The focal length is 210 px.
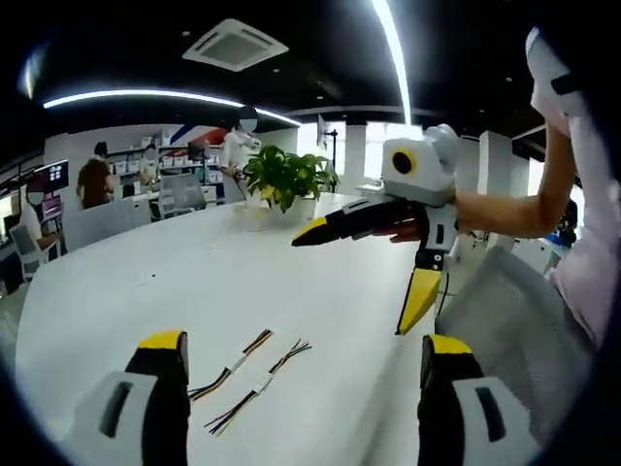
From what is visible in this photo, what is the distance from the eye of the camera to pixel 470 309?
23.4 centimetres

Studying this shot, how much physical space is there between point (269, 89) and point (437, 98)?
3.772m

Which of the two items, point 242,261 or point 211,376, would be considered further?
point 242,261

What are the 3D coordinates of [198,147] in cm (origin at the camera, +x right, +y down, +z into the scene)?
(-253.0, -215.7, 386.6)

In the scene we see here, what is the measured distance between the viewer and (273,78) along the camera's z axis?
3.214 metres

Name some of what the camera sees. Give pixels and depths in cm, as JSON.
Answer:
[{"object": "white round table", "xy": [195, 282], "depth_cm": 39.7}]

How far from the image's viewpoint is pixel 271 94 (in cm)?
403.0

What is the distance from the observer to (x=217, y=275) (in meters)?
0.440

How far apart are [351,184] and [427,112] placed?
295.0 cm

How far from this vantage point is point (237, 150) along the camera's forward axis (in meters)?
1.471

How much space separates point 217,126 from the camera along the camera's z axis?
4.971 m

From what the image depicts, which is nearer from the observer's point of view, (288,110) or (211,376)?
(211,376)

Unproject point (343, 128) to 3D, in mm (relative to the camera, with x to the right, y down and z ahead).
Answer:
(1025, -3314, 5348)

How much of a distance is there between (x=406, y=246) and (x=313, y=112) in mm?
5803

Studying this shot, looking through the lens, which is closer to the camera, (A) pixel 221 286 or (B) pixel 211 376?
(B) pixel 211 376

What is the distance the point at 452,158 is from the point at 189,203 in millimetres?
2821

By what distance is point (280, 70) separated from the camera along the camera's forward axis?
2911 mm

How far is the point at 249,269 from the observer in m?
0.479
